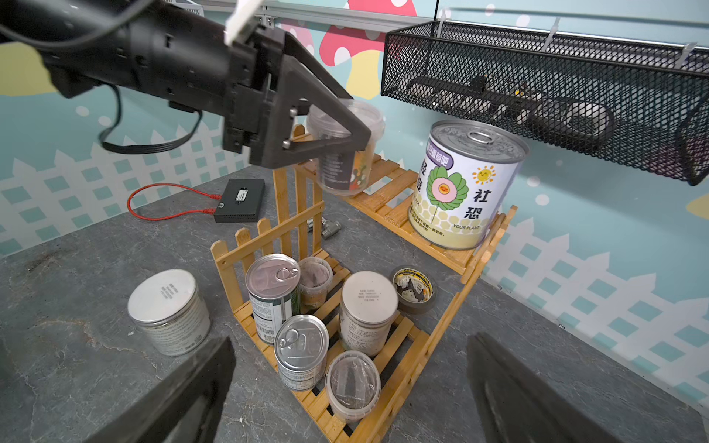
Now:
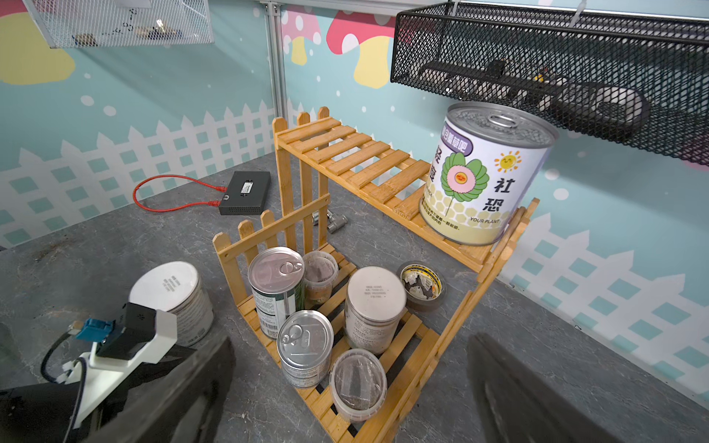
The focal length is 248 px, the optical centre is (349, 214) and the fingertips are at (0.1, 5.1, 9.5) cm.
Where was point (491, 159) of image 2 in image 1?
[469, 173]
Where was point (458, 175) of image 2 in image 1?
[441, 186]
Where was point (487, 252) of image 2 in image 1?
[469, 256]
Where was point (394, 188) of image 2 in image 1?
[384, 197]
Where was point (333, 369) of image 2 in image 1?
[329, 371]
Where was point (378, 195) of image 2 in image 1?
[370, 204]
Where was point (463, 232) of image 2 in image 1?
[447, 237]
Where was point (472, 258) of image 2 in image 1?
[456, 261]
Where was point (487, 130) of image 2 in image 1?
[466, 146]
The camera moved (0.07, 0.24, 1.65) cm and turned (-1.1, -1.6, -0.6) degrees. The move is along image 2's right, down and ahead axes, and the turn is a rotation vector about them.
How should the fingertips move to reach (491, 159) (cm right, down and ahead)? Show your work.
In image 1: (469, 173)
Lens distortion: small
Corrected for the turn = (469, 173) rotated by (1.1, 1.6, 0.6) degrees = (479, 169)
Disparity in x = 479 - 491 = -12 px
Pixels from centre = 479 - 349 = 130 px
Depth = (focal length * move right - pixels from centre * move ahead) / disparity = (248 * 0.07 - 130 * 1.65) / (-12) = (17.36 - 214.5) / (-12) = -197.14 / (-12) = 16.4 cm
Right of the camera ~ 9.4 cm
Down from the camera ~ -3.4 cm
Offset = (right, down, depth) - fingertips = (9.4, -3.4, 16.4) - (0.1, 5.1, 9.5) = (9.3, -8.5, 6.9) cm
Between the fingers? no
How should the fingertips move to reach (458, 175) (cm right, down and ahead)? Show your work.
In image 1: (441, 186)
Lens distortion: small
Corrected for the turn = (441, 186) rotated by (1.1, 1.6, 0.6) degrees = (450, 182)
Disparity in x = 450 - 458 = -8 px, too small to triangulate
Depth by eye ~ 17.9 cm
Right of the camera = (x - centre x) * depth / focal length = (458 - 349) * 17.9 / 248 = 7.9 cm
Down from the camera = (y - centre y) * depth / focal length = (175 - 214) * 17.9 / 248 = -2.8 cm
Offset = (right, down, depth) - fingertips = (7.9, -2.8, 17.9) - (0.1, 5.1, 9.5) = (7.8, -7.9, 8.4) cm
Between the fingers? no
